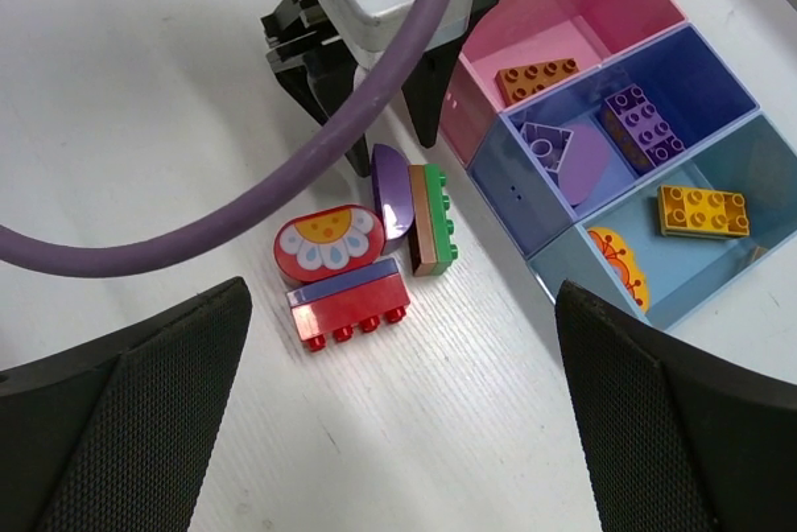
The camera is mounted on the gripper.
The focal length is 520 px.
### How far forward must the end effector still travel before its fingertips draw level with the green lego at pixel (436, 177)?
approx. 14.7 centimetres

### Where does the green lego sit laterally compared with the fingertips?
right by 1.4 centimetres

